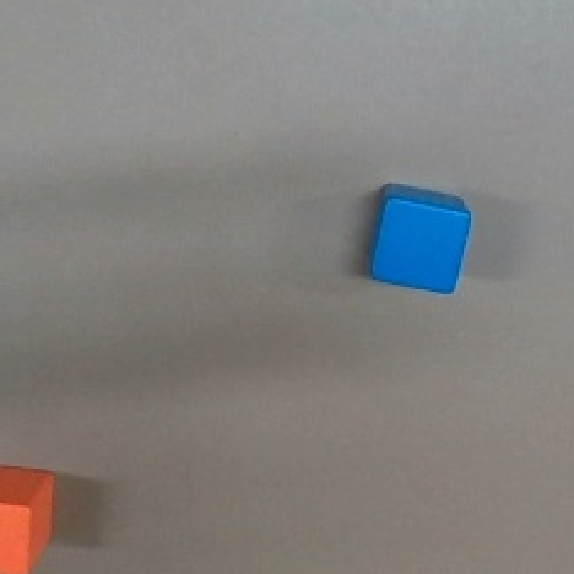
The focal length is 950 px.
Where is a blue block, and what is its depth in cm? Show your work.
Location: (425, 226)
Edges: (410, 285), (430, 191)
Size in pixels = √((430 - 410)² + (285 - 191)²) = 96 px
Physical size ≈ 5.5 cm
Distance = focal length · physical size / size in pixels = 950 · 5.5 / 96 = 54.4 cm
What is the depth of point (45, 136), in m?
0.569
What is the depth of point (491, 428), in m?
0.622
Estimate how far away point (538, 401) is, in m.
0.618
